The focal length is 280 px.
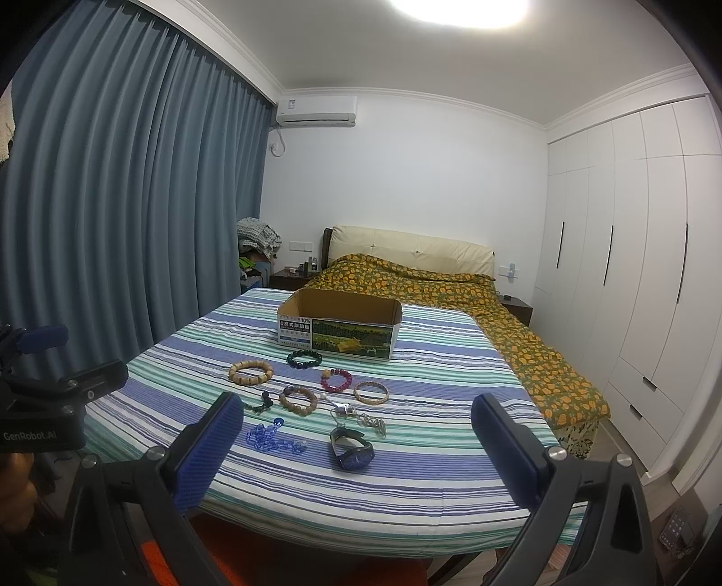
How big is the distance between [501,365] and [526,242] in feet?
8.596

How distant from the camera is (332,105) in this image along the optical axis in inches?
87.06

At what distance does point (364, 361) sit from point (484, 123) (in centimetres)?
300.8

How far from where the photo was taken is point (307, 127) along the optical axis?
245.7 cm

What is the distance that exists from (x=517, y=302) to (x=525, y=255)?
0.555 metres

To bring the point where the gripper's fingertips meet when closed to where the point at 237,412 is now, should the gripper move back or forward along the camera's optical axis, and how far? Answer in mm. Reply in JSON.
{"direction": "back", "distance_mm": 26}

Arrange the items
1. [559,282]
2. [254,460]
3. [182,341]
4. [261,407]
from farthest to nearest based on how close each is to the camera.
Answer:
[559,282] > [182,341] > [261,407] > [254,460]

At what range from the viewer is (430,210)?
259.0 cm

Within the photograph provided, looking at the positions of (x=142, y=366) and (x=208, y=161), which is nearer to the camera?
(x=142, y=366)

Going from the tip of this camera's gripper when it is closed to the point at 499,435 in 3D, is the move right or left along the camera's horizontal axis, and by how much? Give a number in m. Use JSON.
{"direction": "right", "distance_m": 0.051}

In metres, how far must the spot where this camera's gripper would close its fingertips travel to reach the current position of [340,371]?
0.441

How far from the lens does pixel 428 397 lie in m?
0.499

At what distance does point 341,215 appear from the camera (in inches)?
107.07

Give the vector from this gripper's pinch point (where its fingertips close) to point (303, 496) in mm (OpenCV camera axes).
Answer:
(-62, 183, 141)

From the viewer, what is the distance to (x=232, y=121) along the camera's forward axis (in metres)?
1.736

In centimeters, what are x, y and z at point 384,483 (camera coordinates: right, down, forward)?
(3.7, 22.0, 30.3)

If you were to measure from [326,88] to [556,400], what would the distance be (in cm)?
331.8

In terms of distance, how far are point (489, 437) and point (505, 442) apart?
1.1cm

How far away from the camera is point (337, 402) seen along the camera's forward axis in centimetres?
46.7

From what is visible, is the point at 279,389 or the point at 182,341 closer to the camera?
the point at 279,389

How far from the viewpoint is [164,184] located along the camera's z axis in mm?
1269

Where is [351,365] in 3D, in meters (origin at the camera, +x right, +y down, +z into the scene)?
(-0.009, 0.119, 0.596)

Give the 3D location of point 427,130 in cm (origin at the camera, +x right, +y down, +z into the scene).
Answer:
(73.8, -186.6, 234.7)

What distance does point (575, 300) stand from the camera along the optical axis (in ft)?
6.215

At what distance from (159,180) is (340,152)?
185.9cm

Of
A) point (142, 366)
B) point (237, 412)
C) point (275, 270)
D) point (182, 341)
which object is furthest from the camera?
point (275, 270)

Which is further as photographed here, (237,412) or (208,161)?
(208,161)
